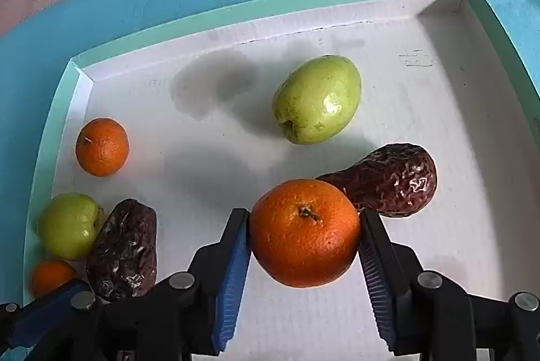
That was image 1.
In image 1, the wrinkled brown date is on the right.
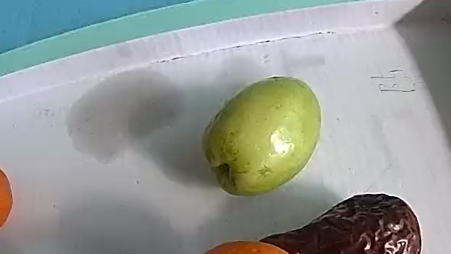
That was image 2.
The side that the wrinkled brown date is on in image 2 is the right.
